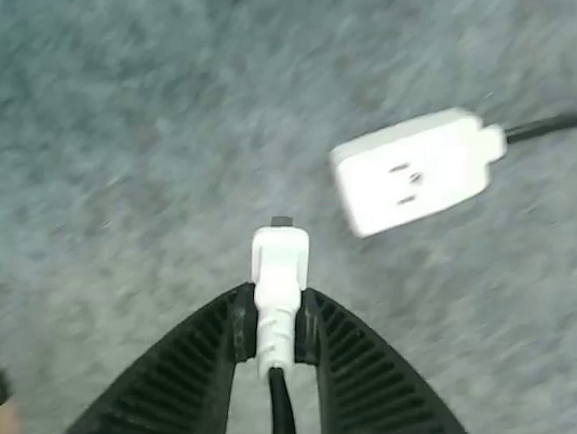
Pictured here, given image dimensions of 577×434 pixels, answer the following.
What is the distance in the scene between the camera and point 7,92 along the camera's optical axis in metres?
0.176

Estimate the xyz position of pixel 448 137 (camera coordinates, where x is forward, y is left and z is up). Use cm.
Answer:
(16.0, -5.3, 2.6)

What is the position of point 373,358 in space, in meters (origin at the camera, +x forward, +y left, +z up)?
(0.103, -0.018, -0.030)

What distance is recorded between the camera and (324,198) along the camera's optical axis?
0.189 metres

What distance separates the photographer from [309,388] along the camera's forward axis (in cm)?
23.1

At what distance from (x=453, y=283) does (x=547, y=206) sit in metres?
0.048

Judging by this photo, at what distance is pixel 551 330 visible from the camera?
0.697 ft

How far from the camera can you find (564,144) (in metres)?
0.177

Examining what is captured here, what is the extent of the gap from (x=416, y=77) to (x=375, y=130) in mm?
23

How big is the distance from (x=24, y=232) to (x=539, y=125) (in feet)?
0.659

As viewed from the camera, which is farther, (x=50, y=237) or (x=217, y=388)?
(x=50, y=237)

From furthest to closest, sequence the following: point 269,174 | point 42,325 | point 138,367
point 42,325, point 269,174, point 138,367

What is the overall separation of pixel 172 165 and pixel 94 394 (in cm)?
12.5

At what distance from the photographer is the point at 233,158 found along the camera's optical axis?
0.184 metres

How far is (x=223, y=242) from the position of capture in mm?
199

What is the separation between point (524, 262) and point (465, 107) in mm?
72

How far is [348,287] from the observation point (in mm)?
206

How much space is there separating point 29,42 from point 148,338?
0.126 meters

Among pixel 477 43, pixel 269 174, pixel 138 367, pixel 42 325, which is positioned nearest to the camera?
pixel 138 367

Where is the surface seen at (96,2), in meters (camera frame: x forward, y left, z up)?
(0.163, 0.062, 0.069)

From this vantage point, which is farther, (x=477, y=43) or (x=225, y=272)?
(x=225, y=272)

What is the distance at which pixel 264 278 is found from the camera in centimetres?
12.6
